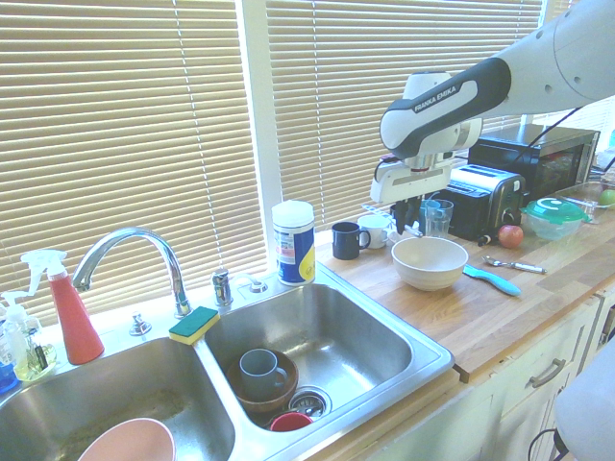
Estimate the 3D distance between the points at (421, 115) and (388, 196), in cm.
23.9
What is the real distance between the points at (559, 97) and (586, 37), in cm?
6.7
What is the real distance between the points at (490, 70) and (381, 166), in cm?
31.4
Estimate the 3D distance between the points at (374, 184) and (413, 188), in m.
0.09
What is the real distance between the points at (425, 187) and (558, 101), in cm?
39.3
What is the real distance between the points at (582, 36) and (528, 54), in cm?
5.8
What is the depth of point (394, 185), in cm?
78.2
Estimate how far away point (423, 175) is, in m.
0.81
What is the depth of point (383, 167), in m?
0.76
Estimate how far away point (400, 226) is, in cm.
87.9
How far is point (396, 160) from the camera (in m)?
0.77
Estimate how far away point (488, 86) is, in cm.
46.7
